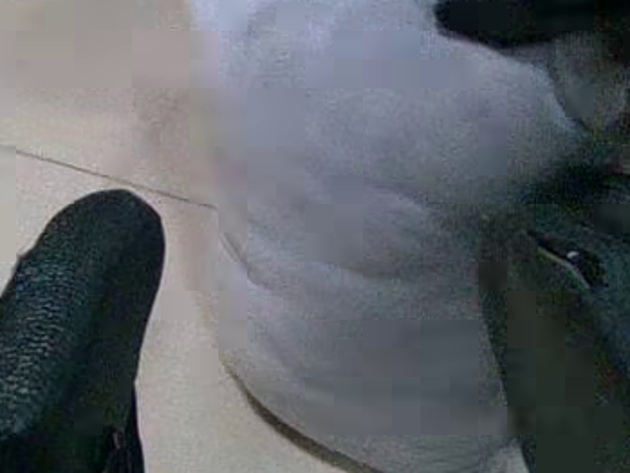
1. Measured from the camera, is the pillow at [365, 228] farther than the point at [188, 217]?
No.
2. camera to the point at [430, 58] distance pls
38.9 centimeters.
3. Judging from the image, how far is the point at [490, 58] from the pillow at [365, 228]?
12.8 centimeters.
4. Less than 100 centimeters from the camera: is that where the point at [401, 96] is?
Yes.
